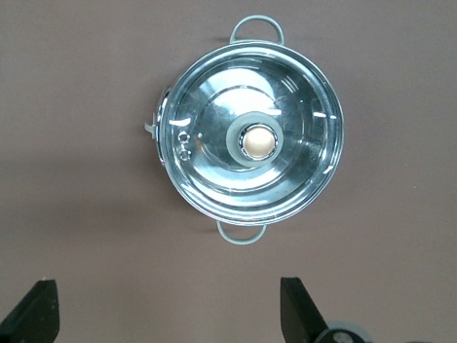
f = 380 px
How far away along the pointing direction is the steel pot at pixel (x=250, y=140) from the gripper fingertips?
About 27.8 cm
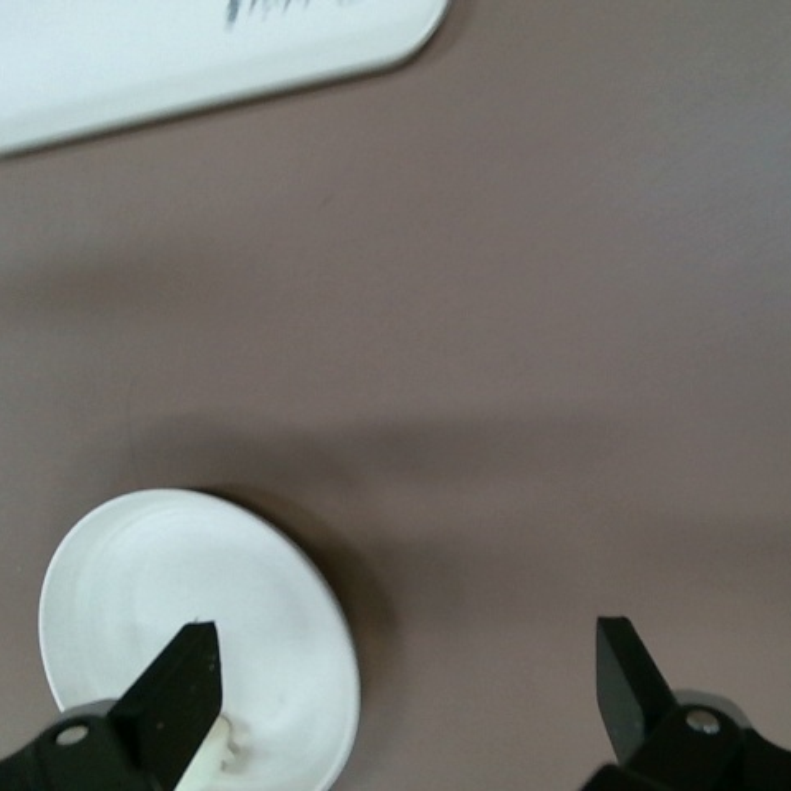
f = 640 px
How far away along the pointing direction is the plate at pixel (x=182, y=608) from the gripper fingertips?
About 19.0 cm
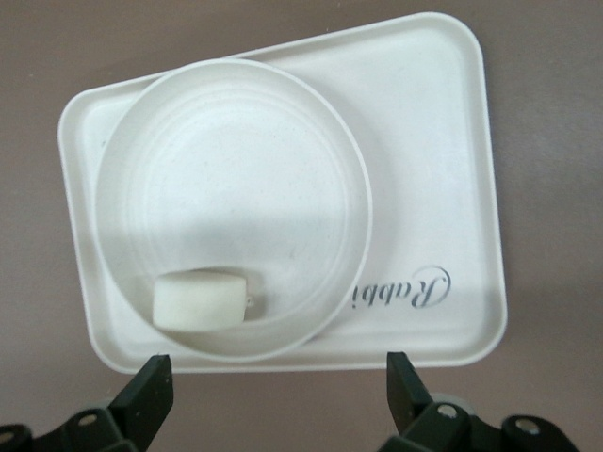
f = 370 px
How far away along the pointing direction is the bun at pixel (x=199, y=300) from the gripper fingertips?
About 8.6 cm
